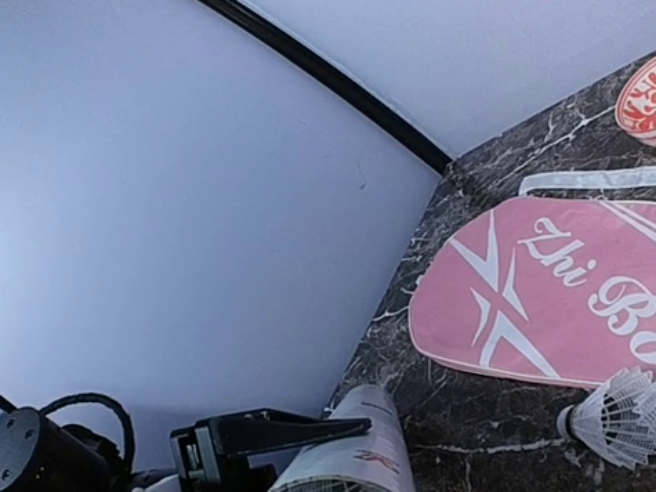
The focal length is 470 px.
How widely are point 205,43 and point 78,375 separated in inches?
24.10

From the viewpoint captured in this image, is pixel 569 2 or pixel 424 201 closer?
pixel 569 2

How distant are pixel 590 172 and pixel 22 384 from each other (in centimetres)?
77.3

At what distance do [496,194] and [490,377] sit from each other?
0.306 m

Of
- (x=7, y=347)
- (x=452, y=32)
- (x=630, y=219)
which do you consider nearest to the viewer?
(x=630, y=219)

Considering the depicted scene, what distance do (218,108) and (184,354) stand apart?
0.418 metres

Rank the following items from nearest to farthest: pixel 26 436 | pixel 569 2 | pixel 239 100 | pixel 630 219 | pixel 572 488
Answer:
1. pixel 26 436
2. pixel 572 488
3. pixel 630 219
4. pixel 569 2
5. pixel 239 100

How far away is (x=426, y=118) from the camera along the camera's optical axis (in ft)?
2.818

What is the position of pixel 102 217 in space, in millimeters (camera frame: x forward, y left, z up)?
(668, 343, 47)

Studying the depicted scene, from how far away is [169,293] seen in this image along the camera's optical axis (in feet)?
2.241

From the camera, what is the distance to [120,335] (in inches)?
25.19

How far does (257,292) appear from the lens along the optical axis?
0.738 m

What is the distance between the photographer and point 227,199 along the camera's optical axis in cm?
75.5

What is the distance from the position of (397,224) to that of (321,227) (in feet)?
0.500

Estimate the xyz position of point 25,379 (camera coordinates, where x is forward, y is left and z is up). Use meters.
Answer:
(0.566, 0.436, -0.185)

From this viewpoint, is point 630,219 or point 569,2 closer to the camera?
point 630,219

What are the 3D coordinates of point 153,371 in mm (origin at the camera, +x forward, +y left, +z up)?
(646, 256, -181)

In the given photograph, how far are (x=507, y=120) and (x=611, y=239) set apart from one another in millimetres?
440

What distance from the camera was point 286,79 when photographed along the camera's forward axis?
2.804 ft

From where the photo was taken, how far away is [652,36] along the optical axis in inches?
18.90

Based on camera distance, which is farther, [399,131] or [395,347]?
[399,131]

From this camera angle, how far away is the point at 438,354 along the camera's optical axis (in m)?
0.497

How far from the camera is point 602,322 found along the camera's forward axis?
33.0 cm
